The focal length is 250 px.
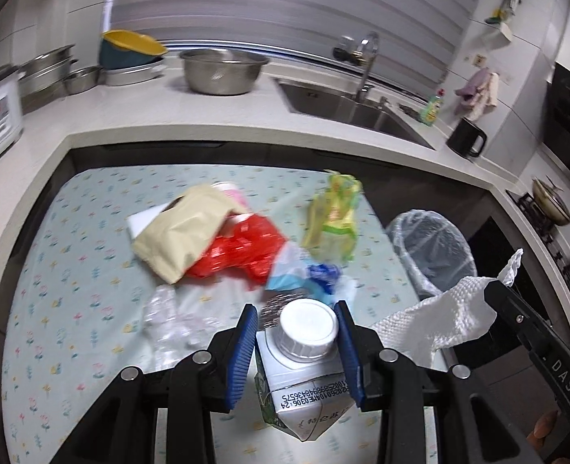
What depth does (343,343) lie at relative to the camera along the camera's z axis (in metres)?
0.09

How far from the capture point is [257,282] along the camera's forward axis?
1.094 ft

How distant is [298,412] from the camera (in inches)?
3.29

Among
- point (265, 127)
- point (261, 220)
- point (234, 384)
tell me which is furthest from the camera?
point (265, 127)

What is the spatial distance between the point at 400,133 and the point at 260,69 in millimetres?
626

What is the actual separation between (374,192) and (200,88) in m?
0.61

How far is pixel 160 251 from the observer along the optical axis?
0.27 metres

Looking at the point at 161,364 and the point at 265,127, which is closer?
the point at 161,364

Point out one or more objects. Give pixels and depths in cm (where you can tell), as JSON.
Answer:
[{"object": "milk carton", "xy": [306, 381], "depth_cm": 9.2}, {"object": "table", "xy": [69, 305]}]

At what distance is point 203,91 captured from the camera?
1.949ft

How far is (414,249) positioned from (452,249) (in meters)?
0.11

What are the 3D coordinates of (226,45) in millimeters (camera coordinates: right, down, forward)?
(-244, -762, 794)

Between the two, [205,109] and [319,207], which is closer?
[319,207]

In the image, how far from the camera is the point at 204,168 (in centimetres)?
48.5

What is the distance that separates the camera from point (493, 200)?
844 millimetres

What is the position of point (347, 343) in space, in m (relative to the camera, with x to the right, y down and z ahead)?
(0.023, 0.042, 0.086)

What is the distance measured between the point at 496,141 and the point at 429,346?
1.21 m

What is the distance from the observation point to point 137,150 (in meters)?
0.47
